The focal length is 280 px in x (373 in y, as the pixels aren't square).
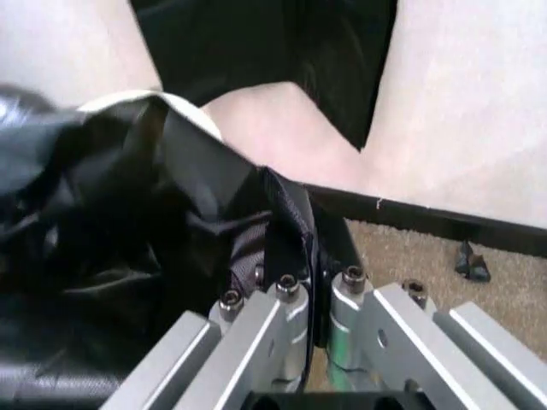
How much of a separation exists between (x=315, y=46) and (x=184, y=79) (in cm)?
16.6

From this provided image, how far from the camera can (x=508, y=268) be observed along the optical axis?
0.426m

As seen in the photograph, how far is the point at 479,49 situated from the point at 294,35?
0.194 m

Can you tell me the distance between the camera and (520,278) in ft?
1.368

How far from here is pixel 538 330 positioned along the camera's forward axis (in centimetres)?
38.5

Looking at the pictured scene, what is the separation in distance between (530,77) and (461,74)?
62mm

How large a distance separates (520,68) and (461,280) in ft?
0.800

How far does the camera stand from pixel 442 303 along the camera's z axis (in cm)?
41.6

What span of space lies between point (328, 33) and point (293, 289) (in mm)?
242

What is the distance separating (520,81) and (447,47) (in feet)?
0.268

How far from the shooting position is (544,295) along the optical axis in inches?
15.86

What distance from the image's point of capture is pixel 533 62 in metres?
0.277

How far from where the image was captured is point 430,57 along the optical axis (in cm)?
30.3

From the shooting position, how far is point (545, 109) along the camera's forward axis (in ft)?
0.984

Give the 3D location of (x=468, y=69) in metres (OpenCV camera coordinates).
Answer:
(0.216, -0.112, 0.298)

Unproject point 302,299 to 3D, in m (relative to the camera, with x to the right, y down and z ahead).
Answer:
(0.010, 0.022, 0.089)

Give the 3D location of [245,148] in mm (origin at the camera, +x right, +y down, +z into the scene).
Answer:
(-43, -78, 494)

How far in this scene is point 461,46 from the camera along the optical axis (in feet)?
0.942
